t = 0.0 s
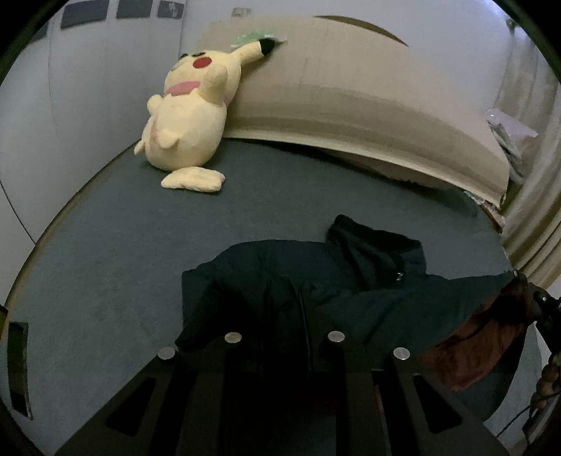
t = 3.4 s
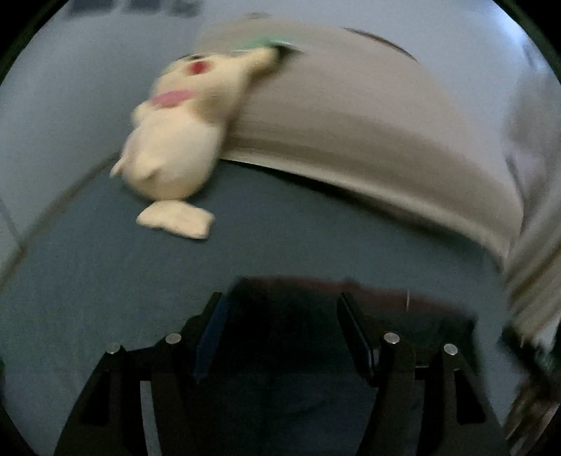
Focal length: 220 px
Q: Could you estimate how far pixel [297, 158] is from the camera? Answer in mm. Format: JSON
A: {"estimate_mm": 432}
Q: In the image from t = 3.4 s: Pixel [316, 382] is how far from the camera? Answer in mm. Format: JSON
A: {"estimate_mm": 198}
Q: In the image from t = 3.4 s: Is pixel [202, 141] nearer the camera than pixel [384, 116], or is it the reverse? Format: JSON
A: {"estimate": "pixel [202, 141]"}
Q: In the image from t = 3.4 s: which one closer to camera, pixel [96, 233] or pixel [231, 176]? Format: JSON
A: {"estimate": "pixel [96, 233]"}
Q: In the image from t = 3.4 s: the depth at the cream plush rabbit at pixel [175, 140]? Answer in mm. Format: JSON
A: {"estimate_mm": 245}
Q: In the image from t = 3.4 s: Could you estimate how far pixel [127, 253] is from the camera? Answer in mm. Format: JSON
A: {"estimate_mm": 242}
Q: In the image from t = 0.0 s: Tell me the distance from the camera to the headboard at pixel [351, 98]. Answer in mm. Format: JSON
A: {"estimate_mm": 395}
